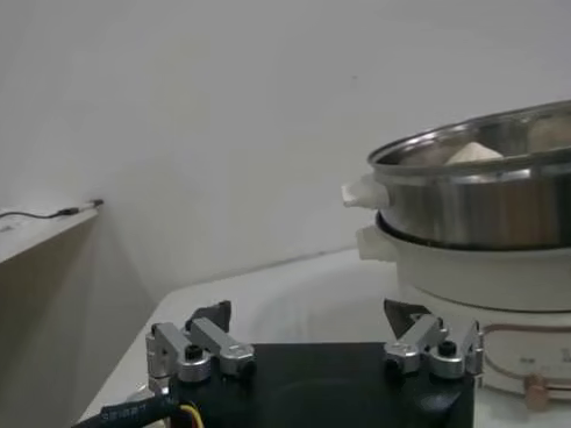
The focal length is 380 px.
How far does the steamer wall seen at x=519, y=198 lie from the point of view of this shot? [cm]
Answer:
26.9 centimetres
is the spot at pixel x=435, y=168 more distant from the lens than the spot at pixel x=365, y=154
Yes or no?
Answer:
no
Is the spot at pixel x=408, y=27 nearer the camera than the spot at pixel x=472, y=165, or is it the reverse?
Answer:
the spot at pixel x=472, y=165
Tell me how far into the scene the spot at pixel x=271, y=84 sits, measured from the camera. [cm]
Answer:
70.2 centimetres
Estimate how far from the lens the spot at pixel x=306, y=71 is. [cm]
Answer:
69.4 centimetres
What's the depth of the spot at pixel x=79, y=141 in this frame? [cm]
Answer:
73.6 centimetres
